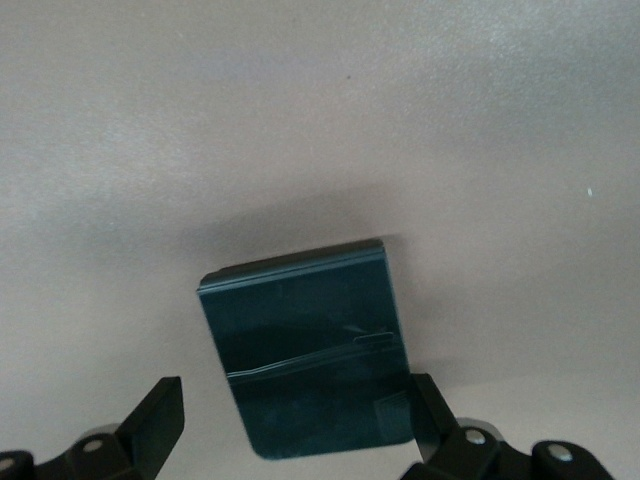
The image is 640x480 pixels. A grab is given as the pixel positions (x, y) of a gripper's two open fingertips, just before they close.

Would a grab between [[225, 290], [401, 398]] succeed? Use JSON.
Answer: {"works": false, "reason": "too_narrow"}

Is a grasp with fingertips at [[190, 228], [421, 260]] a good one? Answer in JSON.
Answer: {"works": false, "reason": "slips"}

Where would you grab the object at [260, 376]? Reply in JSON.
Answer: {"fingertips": [[215, 366], [426, 333]]}

